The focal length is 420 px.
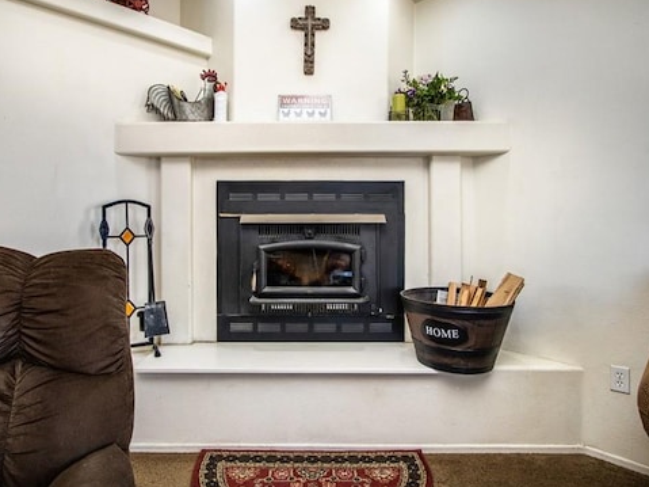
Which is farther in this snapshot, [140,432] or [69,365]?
[140,432]

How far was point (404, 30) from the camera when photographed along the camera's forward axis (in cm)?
253

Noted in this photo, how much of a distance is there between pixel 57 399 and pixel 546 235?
215 centimetres

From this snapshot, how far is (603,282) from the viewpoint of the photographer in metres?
2.01

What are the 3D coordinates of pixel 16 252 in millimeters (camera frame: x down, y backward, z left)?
(26, -1154, 862)

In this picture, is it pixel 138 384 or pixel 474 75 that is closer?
pixel 138 384

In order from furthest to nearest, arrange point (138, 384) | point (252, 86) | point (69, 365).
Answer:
point (252, 86) > point (138, 384) > point (69, 365)

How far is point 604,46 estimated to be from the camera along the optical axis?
6.43 feet

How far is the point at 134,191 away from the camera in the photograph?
2261 millimetres

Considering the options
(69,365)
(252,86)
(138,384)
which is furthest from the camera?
(252,86)

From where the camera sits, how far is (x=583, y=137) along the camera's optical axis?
6.69ft

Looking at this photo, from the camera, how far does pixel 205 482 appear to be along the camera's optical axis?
173 cm

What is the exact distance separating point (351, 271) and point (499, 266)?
801 millimetres

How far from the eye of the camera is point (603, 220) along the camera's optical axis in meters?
1.99

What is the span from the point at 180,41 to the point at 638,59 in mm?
2242

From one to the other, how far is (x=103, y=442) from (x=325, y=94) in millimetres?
1958

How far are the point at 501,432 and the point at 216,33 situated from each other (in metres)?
2.56

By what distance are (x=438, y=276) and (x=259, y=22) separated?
172 cm

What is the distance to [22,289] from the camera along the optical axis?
3.55 ft

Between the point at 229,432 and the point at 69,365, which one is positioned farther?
the point at 229,432

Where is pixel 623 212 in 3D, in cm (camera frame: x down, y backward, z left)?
(-14, -194, -133)

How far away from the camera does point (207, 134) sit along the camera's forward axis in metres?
2.16

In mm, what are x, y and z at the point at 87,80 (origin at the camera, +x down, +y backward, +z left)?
(-820, -2059, 1195)
